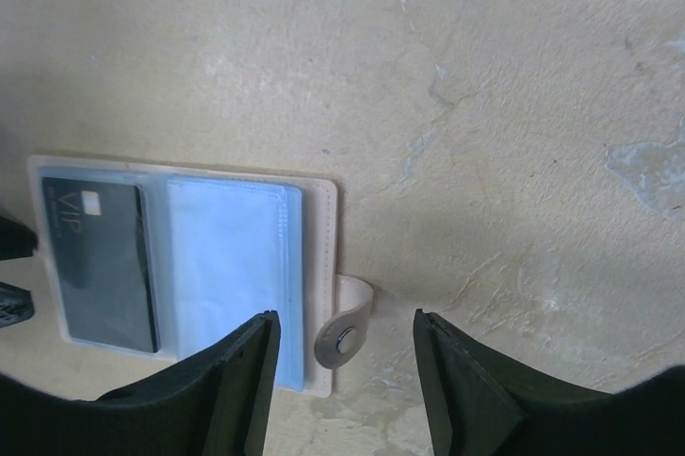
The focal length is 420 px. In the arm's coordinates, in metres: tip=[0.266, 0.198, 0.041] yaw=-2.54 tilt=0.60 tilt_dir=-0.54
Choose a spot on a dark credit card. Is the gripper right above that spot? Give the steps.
Dark credit card: pixel (96, 225)
Going straight down, the gripper lands at: (367, 276)
Gap right in the picture ≈ -0.129 m
Gap up in the picture ≈ 0.016 m
Picture right, in the arm's axes = (cos(yaw), sin(yaw)) = (cos(-2.54), sin(-2.54)) = (-0.824, -0.566)
Picture up, in the arm's axes = (-sin(yaw), cos(yaw)) = (0.566, -0.824)
Move = gap right × picture right + gap up × picture up = -0.129 × (-0.824, -0.566) + 0.016 × (0.566, -0.824) = (0.115, 0.060) m
Goal = tip + move = (0.266, 0.198) + (0.115, 0.060) = (0.381, 0.258) m
Length of the move = √(0.115² + 0.060²) = 0.130 m
Lined up (within 0.02 m)? 0.130 ≥ 0.02, so no
